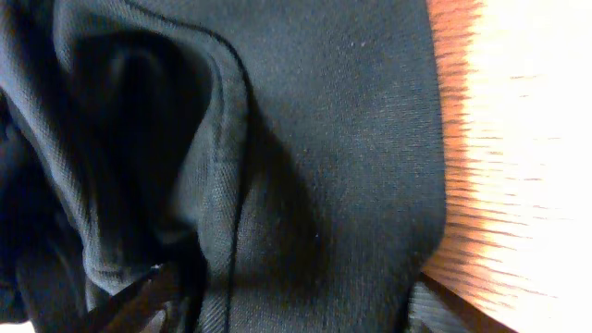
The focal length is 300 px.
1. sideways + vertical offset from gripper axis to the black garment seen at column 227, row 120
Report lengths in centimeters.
1.9 cm to the left; 4.7 cm up
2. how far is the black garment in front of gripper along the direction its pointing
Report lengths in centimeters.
About 1.3 cm
